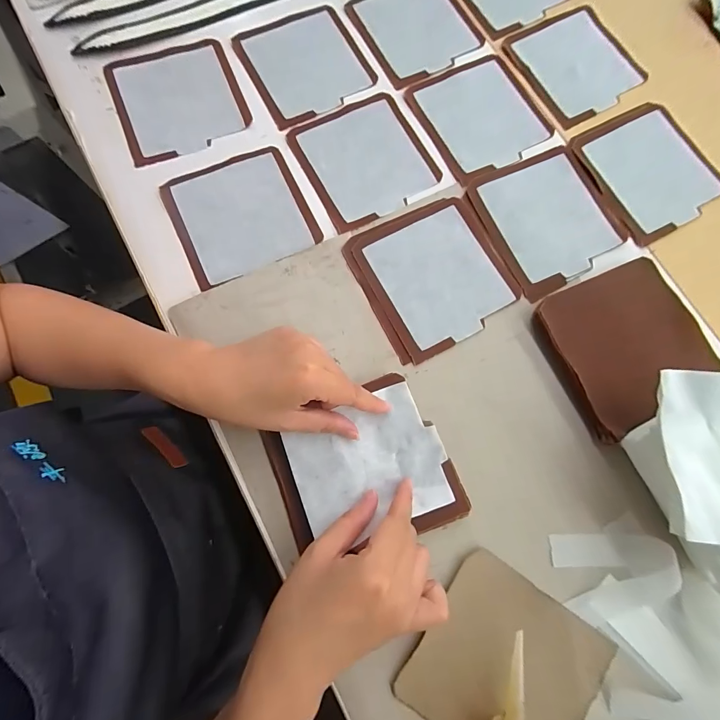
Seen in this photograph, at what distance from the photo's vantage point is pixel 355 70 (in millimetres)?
385

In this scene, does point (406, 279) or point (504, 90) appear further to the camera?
point (504, 90)

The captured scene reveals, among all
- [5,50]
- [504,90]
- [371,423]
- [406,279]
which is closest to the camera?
[371,423]

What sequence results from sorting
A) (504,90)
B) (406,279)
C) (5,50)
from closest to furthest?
(406,279) → (504,90) → (5,50)

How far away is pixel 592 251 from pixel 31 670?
49.6 cm

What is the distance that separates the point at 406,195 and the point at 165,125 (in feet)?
0.84

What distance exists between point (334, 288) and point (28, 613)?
0.29m

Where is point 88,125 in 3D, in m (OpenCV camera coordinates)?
(-0.275, -0.238, 0.368)

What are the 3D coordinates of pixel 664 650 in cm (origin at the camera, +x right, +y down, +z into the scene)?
(23.8, 22.7, 28.4)

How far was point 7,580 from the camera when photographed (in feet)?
0.62

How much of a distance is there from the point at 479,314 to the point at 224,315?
0.781ft

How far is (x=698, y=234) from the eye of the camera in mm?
371

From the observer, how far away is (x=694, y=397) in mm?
261

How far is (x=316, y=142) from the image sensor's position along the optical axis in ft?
1.25

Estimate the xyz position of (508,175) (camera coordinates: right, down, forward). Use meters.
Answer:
(0.154, -0.191, 0.376)

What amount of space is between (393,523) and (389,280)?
21.4 centimetres

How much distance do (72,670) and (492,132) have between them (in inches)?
20.90

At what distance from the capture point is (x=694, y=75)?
39.9 centimetres

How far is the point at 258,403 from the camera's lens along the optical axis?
0.26m

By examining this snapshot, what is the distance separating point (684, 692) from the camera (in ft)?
0.88

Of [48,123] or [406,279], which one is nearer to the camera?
[406,279]

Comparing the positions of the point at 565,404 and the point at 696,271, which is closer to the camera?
the point at 565,404

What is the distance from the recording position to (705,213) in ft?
1.21
